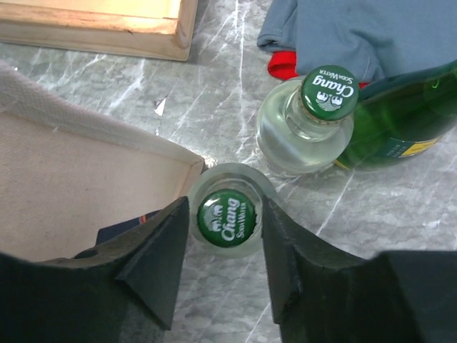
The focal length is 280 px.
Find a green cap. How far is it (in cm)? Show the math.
Pixel: (226, 216)
Edges: (197, 218), (255, 218)
Span in the image = 255 − 197 = 58 px
Physical span ≈ 2.6 cm
Depth = focal length × physical span / span in the image = 280 × 2.6 / 58 = 12.6 cm
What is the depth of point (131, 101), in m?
0.307
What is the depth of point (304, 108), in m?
0.130
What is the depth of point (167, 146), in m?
0.203
